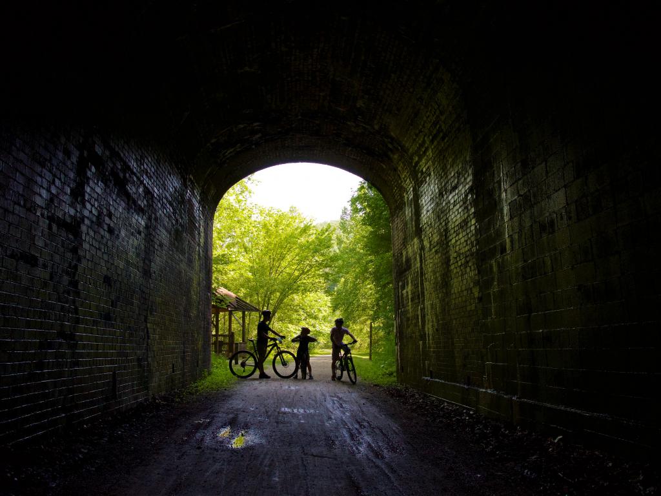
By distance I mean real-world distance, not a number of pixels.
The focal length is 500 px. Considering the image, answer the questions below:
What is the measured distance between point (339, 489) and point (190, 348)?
8305mm

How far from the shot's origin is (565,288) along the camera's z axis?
4.66m

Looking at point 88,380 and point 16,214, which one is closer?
point 16,214

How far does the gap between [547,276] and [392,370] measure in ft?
33.0

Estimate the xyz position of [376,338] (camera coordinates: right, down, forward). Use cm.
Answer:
(240, 471, 2603)

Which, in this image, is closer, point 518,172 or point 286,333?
point 518,172

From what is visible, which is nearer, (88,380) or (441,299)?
(88,380)

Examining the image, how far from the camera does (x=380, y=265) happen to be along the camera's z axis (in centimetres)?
1653

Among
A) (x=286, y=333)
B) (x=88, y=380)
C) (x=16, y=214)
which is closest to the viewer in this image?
(x=16, y=214)

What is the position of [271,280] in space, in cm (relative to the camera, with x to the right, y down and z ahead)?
(-299, 165, 2542)

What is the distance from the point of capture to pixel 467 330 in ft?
24.4

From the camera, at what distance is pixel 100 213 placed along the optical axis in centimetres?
598

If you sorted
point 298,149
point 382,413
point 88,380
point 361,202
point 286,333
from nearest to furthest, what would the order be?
point 88,380 → point 382,413 → point 298,149 → point 361,202 → point 286,333

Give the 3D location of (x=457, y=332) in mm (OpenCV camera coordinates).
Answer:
(1998, 1320, 7863)

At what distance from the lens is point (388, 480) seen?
144 inches

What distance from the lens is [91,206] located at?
570 cm

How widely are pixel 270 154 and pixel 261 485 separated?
1059 centimetres

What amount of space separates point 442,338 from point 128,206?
5483mm

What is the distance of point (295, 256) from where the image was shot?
26.1 m

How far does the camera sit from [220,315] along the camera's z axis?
33.7 metres

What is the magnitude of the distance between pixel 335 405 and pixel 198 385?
404 centimetres

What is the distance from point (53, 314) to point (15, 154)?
1542 mm

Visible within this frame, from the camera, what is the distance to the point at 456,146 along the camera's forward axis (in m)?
7.94
